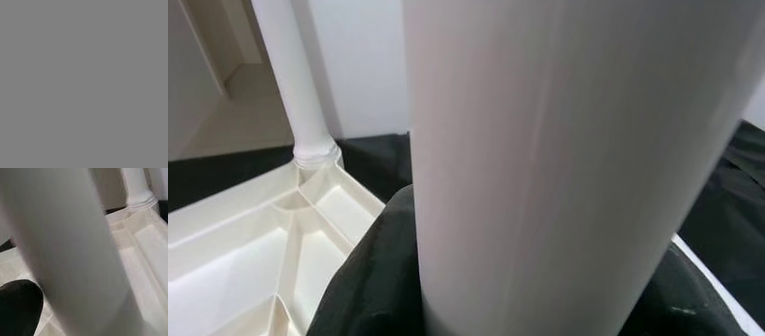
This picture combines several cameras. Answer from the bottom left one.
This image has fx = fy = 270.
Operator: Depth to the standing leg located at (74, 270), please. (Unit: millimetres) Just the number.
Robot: 82
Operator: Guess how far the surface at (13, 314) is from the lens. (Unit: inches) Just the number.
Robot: 3.1
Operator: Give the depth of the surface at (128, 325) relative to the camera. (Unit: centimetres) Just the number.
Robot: 9.1
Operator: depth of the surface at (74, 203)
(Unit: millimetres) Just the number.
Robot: 75
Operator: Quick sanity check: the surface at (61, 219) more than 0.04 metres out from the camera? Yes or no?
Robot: Yes
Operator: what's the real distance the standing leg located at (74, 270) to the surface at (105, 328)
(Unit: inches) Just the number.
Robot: 0.9
